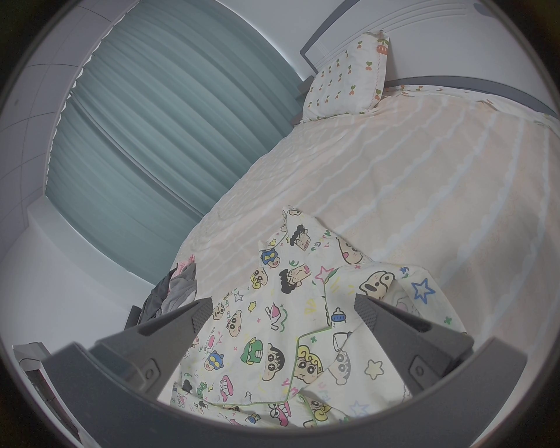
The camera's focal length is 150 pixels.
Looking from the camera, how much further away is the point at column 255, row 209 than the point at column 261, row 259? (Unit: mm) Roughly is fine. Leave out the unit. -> 206
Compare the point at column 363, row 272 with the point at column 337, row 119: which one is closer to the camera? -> point at column 363, row 272
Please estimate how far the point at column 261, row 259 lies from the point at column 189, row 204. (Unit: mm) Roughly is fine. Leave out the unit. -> 1506
